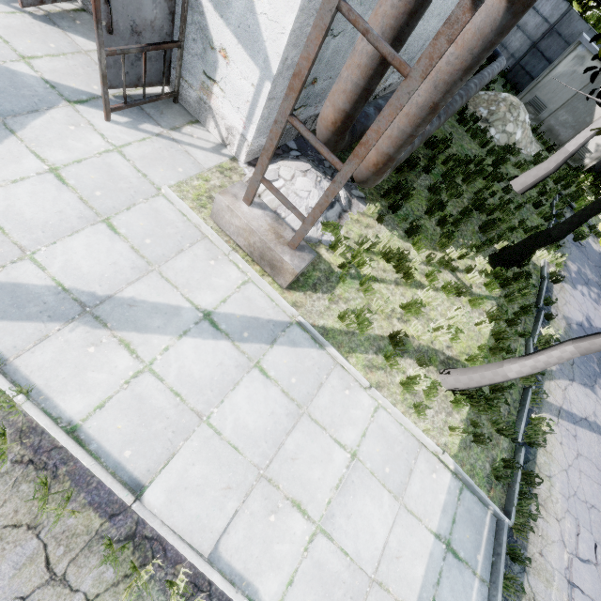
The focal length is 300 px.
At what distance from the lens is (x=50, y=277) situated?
3719 mm

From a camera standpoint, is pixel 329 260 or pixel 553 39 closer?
pixel 329 260

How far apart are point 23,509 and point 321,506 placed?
10.5ft

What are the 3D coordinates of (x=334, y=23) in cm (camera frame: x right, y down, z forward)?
(54, -437, 473)

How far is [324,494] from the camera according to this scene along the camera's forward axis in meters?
4.07

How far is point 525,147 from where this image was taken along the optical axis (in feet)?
47.4

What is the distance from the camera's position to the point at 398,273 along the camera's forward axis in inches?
262

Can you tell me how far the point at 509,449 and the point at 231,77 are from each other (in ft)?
27.9

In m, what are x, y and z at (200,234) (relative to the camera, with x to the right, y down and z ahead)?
(-1.63, -1.08, 4.89)

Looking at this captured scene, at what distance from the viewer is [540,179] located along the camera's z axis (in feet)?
37.0

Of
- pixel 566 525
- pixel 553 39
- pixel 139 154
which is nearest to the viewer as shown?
pixel 139 154

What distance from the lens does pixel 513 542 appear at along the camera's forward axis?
5062 millimetres

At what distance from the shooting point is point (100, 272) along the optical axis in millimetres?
3990

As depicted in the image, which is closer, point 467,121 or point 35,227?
point 35,227

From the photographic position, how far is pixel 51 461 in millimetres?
3057

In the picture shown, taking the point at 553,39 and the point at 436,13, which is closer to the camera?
the point at 436,13

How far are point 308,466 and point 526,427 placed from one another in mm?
5081

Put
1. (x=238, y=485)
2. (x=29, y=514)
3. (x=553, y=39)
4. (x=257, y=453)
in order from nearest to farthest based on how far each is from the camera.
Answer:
(x=29, y=514) < (x=238, y=485) < (x=257, y=453) < (x=553, y=39)

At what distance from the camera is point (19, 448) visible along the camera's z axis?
3.00m

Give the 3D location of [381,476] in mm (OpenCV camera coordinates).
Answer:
(1224, 2653, 4527)

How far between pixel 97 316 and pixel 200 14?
4.79 metres

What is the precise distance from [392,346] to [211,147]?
5124mm

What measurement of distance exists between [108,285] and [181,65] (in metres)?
4.17
